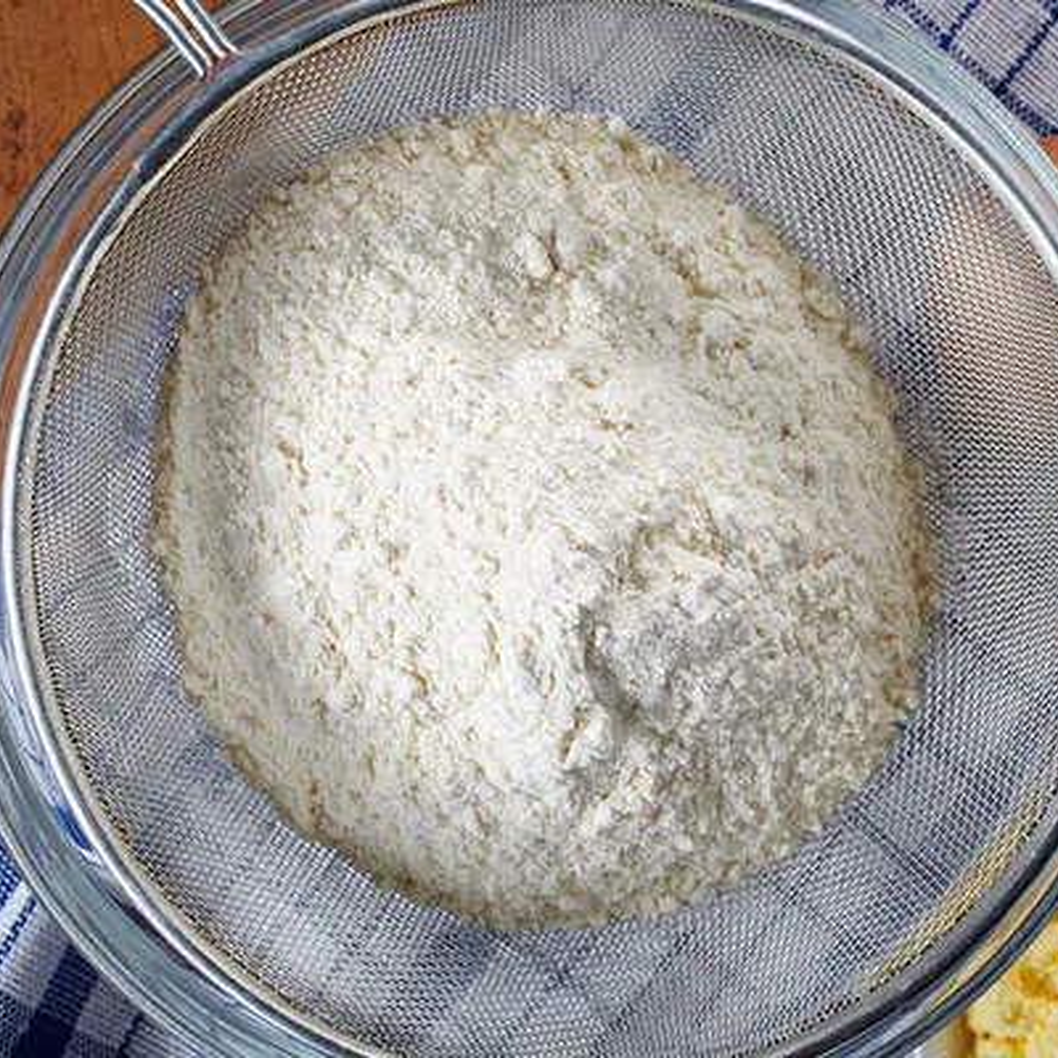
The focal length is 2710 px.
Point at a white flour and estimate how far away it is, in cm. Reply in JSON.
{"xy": [535, 519], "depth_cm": 43.9}
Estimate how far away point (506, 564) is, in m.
0.442
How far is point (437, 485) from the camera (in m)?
0.445
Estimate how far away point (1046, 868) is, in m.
0.456
